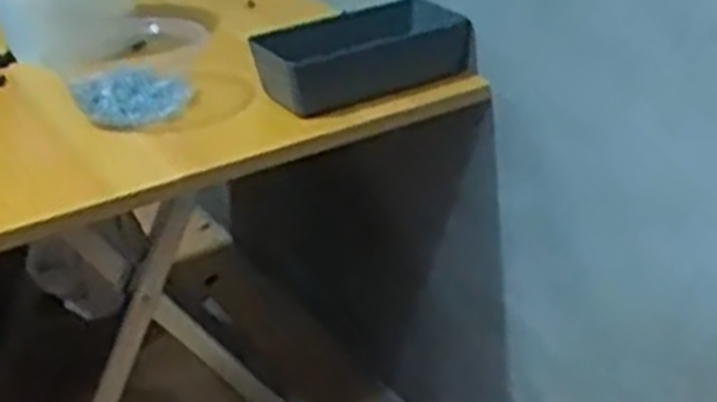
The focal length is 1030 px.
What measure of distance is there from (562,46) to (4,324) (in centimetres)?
68.5

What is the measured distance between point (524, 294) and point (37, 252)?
1.705ft

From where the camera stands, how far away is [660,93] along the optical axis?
75.0 cm

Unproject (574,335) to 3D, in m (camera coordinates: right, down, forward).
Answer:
(0.199, 0.125, 0.940)

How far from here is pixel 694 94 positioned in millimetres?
718

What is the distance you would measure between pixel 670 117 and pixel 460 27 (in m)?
0.23

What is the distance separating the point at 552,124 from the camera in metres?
0.88

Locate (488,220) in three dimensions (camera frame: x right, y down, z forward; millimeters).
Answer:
(128, 20, 1003)

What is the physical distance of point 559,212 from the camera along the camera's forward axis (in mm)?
916

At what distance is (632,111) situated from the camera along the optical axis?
78.4 cm

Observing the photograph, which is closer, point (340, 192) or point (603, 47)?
point (603, 47)

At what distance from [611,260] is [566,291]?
79 millimetres

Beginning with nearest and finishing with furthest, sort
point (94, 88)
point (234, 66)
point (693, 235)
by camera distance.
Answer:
point (693, 235), point (94, 88), point (234, 66)

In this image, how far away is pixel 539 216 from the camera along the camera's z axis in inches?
37.05

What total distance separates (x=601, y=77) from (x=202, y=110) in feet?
1.14

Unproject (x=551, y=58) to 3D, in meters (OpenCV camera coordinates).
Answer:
(0.163, -0.120, 0.860)

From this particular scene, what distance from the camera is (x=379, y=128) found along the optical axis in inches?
34.49

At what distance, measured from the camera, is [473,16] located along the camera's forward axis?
2.975ft

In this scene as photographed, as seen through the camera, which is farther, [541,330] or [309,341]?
[309,341]

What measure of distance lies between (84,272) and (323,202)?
51.9 cm

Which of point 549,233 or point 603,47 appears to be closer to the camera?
point 603,47

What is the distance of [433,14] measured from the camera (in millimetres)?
967

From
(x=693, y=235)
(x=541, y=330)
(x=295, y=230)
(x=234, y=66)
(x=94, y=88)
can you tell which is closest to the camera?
(x=693, y=235)
